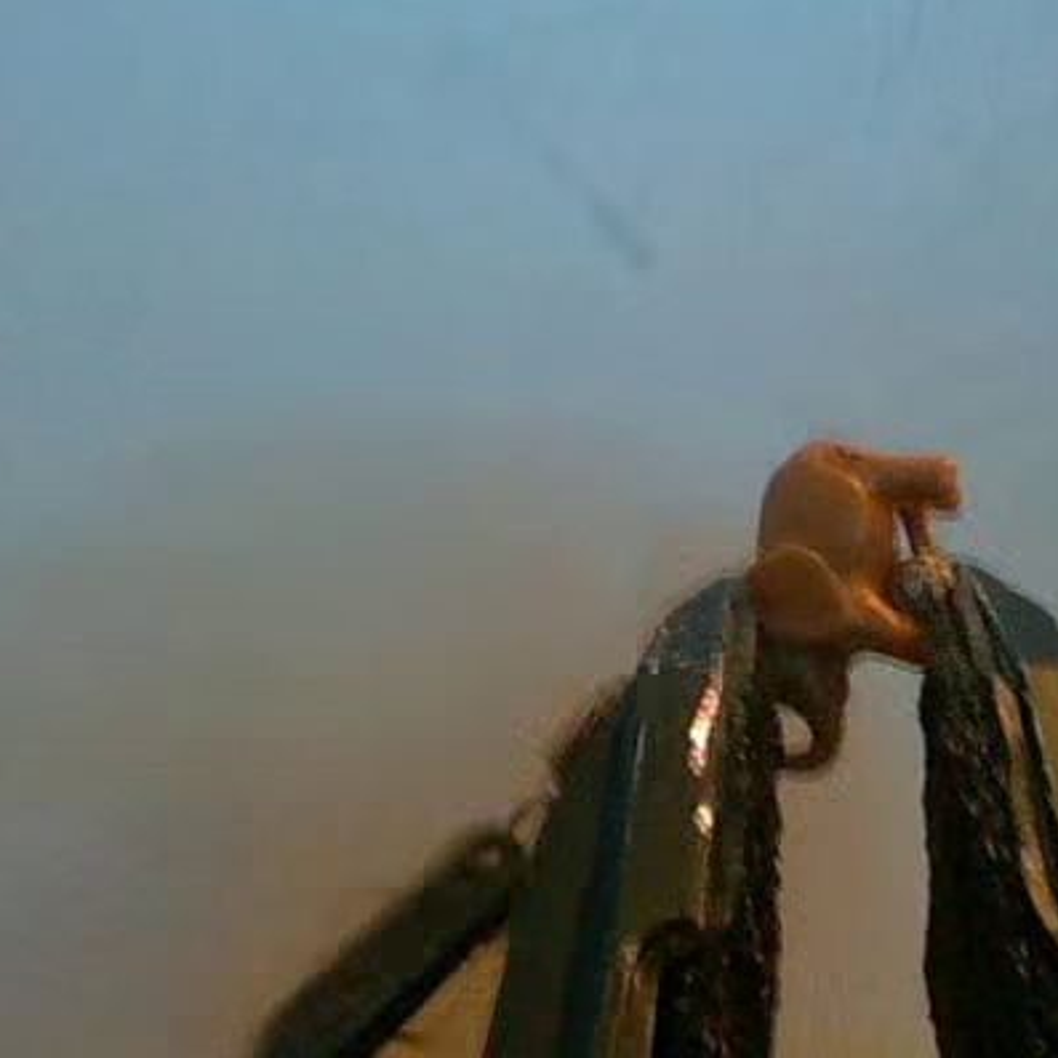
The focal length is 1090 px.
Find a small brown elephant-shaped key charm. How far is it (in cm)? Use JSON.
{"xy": [843, 505], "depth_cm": 10.8}
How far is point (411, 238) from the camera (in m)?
0.15
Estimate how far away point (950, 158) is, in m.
0.18
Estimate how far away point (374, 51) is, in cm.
14.1
